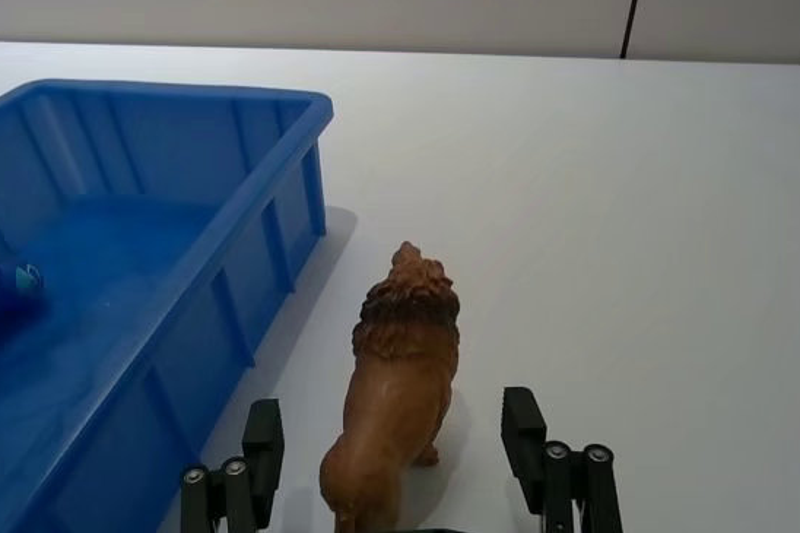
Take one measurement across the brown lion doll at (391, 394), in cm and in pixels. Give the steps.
Physical size: about 3.2 cm
Endpoints: (349, 384), (448, 408)
Apparent size = sqrt((448 - 349)^2 + (408 - 384)^2) = 102 px
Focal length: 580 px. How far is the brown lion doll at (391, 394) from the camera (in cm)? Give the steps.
Distance from the camera = focal length * physical size / apparent size = 580 * 3.2 / 102 = 18.2 cm
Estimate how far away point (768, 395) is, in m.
0.217
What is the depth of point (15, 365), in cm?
24.3
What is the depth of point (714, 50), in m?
0.474
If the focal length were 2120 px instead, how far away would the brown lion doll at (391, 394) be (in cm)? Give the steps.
Distance from the camera = focal length * physical size / apparent size = 2120 * 3.2 / 102 = 66.5 cm
